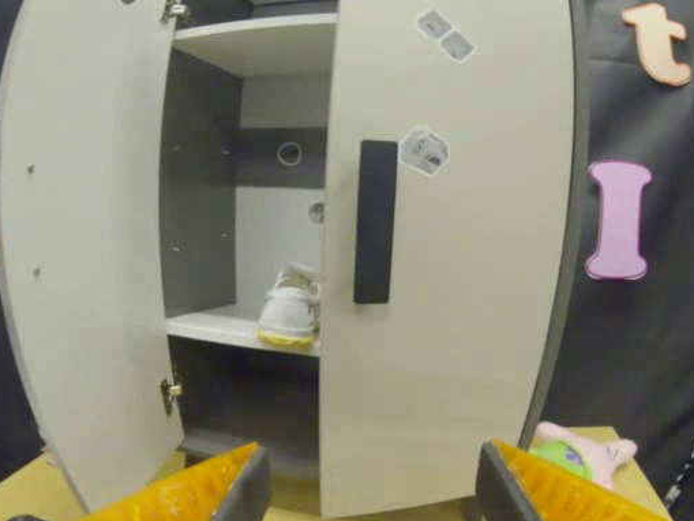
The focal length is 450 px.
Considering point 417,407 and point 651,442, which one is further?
point 651,442

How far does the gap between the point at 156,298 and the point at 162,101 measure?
280 mm

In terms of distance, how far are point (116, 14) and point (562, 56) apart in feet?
1.52

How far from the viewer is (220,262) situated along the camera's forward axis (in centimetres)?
72.7

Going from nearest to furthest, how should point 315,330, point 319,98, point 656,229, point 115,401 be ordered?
point 115,401 → point 315,330 → point 319,98 → point 656,229

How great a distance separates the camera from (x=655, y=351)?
894mm

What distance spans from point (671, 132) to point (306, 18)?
2.970ft

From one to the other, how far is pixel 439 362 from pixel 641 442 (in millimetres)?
1030

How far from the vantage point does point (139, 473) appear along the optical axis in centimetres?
43.5

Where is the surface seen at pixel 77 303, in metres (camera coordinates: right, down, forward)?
(-0.259, 0.043, 0.359)

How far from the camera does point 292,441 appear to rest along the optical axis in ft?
1.92

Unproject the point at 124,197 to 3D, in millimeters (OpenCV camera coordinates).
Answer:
(-246, -82, 436)

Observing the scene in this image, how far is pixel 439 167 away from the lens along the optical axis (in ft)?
1.23

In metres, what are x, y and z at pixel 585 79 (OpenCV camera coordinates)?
(0.248, -0.221, 0.375)

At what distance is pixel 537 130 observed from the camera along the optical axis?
1.259 ft

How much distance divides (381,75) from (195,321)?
42.6 centimetres

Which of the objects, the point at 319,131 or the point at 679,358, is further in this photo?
the point at 679,358

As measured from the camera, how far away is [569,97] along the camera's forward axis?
0.38 m

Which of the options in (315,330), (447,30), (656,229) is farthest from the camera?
(656,229)

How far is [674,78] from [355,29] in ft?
3.15

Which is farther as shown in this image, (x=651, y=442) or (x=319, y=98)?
(x=651, y=442)

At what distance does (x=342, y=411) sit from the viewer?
16.15 inches

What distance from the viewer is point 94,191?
37.8 cm
